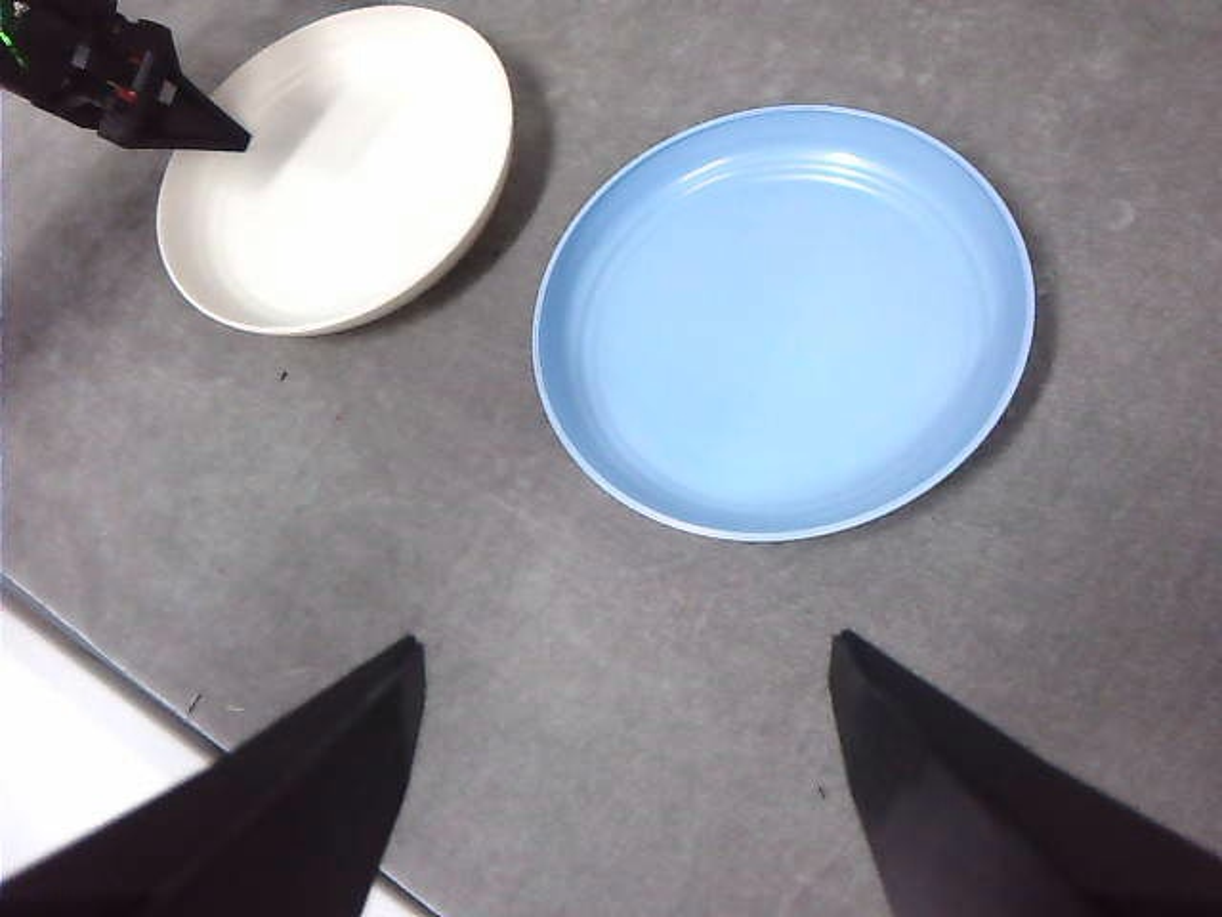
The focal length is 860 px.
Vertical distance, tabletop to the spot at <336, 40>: 2.3 cm.
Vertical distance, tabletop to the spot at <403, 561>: 0.0 cm.
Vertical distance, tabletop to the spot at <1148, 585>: 0.0 cm.
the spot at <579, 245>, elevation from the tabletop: 2.3 cm.
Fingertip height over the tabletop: 21.1 cm.
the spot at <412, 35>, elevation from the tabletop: 2.4 cm.
